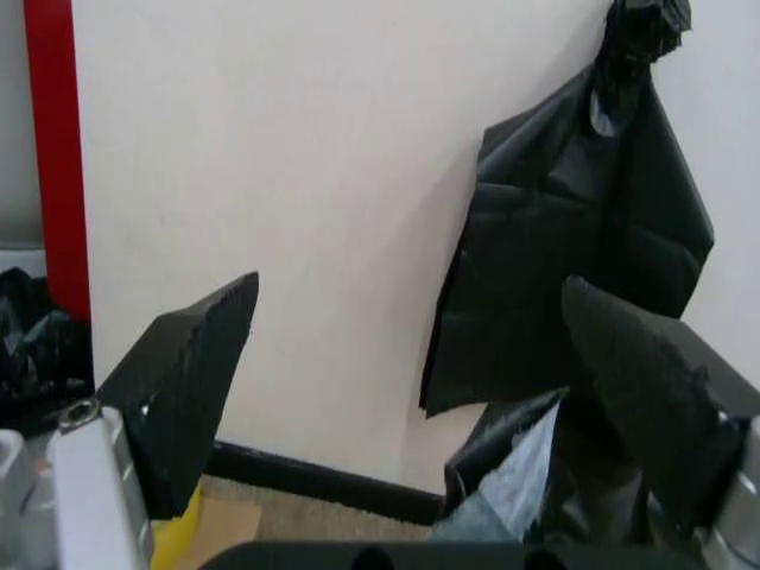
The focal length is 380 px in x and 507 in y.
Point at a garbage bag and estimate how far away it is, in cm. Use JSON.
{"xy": [587, 192], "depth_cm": 44.5}
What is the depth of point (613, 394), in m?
0.100
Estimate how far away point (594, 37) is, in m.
0.426
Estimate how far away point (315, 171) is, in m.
0.476
